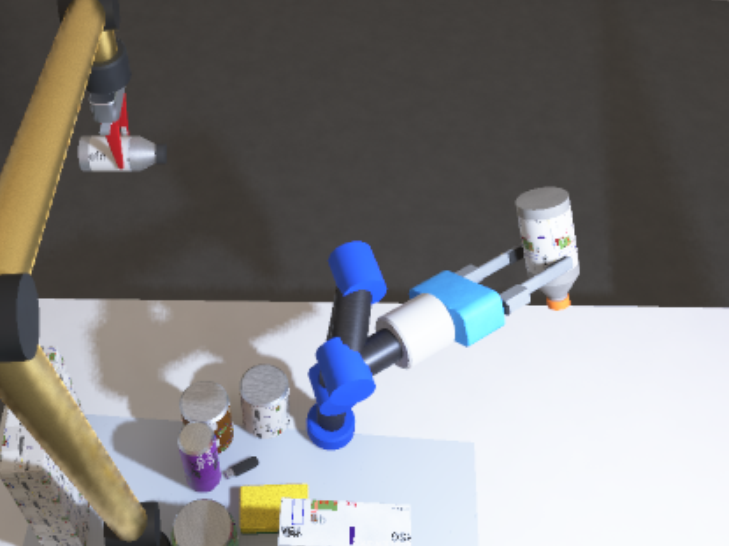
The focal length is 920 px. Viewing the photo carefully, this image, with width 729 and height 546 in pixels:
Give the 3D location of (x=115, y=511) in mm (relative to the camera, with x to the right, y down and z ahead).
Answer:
(-285, 272, 1033)

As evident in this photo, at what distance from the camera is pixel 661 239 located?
276.7cm

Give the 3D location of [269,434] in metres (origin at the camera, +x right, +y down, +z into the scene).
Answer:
(-0.149, 0.250, 1.420)

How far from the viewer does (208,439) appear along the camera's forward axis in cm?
128.3

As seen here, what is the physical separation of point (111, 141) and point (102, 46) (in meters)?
0.157

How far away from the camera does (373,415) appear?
147.2 centimetres

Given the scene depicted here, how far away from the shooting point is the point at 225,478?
1393 mm

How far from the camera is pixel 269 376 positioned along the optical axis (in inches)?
54.19

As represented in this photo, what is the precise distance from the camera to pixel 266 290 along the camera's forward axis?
2.585 m

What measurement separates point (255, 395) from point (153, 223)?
147.3 cm

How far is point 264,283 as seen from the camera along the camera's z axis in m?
2.600

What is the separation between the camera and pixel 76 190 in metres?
2.776

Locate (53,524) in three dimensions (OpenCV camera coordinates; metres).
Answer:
(-0.420, 0.339, 1.217)

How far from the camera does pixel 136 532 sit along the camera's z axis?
1.151 m

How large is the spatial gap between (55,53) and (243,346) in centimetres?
71.6
